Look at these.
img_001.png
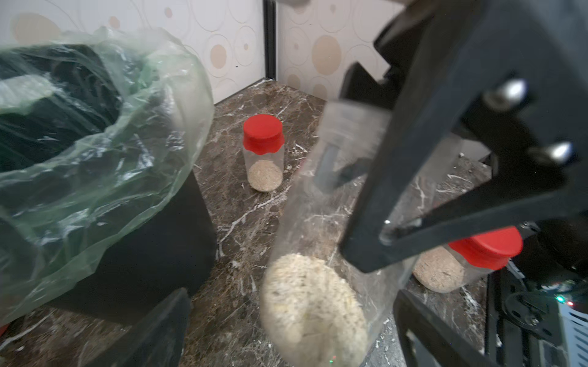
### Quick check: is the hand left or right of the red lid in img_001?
left

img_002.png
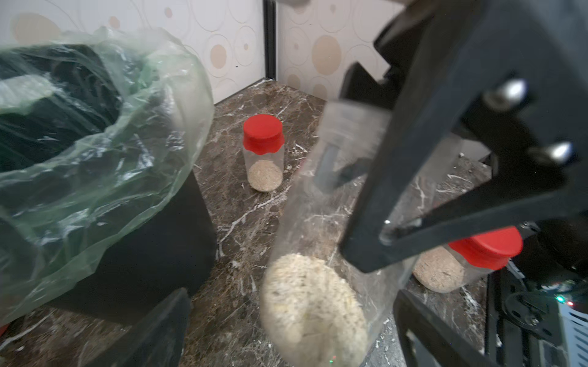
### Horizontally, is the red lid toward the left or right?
right

